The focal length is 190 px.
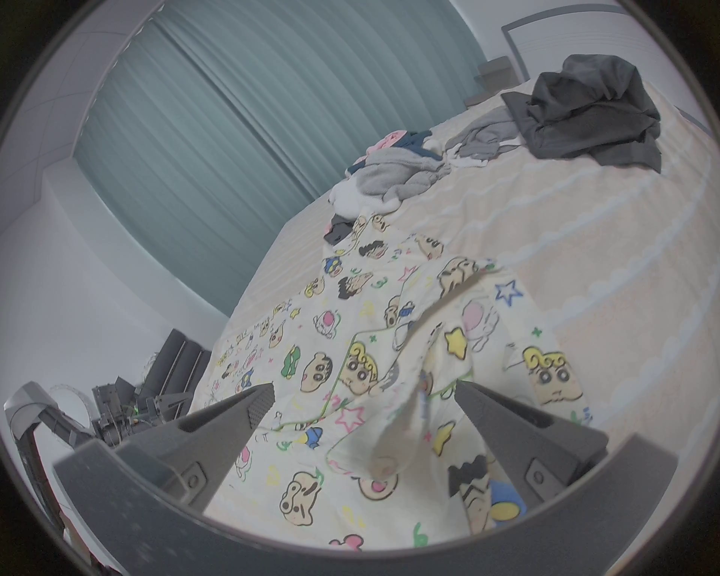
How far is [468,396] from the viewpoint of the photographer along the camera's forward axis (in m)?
0.08

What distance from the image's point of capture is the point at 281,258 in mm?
699

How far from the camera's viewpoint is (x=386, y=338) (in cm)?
18.9

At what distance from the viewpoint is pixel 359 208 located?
0.38 m

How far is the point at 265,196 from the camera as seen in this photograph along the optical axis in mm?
1301

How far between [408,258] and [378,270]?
0.05 metres

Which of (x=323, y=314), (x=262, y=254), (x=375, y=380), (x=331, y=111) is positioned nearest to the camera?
(x=375, y=380)

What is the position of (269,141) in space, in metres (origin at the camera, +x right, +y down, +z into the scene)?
(-0.602, -0.981, 1.034)

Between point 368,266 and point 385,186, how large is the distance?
216 millimetres

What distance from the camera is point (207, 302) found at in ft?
6.06

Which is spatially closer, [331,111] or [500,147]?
[500,147]

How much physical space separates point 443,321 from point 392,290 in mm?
77

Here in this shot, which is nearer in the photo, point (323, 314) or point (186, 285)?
point (323, 314)

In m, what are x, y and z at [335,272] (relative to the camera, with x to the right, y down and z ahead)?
(-0.041, -0.027, 0.327)

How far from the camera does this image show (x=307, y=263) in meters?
0.49

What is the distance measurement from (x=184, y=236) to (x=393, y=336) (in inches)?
80.28

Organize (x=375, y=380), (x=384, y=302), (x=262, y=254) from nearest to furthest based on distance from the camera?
(x=375, y=380)
(x=384, y=302)
(x=262, y=254)

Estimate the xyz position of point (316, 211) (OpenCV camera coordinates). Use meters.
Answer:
(-0.210, -0.377, 0.906)

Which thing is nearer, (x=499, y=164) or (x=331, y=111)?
(x=499, y=164)

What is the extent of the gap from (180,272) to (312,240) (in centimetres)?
188.3

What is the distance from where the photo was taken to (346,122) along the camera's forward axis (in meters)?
1.03

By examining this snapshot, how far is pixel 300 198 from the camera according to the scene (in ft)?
4.40

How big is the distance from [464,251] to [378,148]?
451 mm
